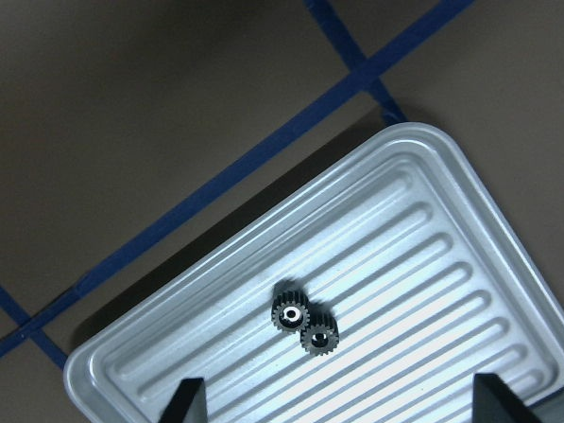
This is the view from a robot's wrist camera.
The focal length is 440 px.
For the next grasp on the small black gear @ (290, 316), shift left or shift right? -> left
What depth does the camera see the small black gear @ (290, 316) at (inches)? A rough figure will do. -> 10 in, roughly.
